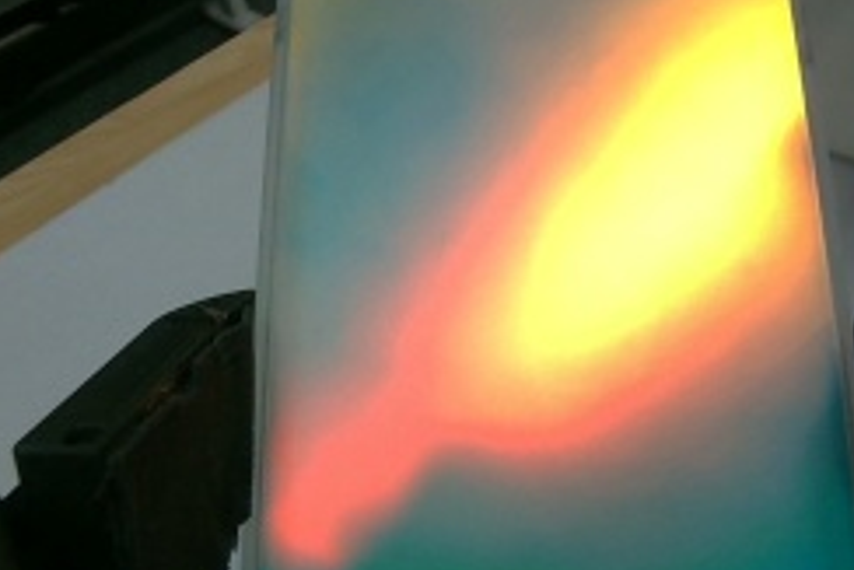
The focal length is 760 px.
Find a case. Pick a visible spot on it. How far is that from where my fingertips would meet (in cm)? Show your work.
Where the fingertips would meet: pixel (552, 359), depth ≈ 11.2 cm
Case: pixel (547, 330), depth ≈ 8.4 cm
Forward = object depth - fingertip depth = 8.4 - 11.2 = -2.8 cm
Right of the fingertips ≈ -0.3 cm
Down from the fingertips ≈ -0.5 cm
Distance = sqrt(forward^2 + right^2 + down^2) = sqrt((-2.8)^2 + (-0.3)^2 + (-0.5)^2) = 2.9 cm
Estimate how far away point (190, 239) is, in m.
0.333
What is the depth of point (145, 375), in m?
0.073
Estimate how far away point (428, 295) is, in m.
0.084
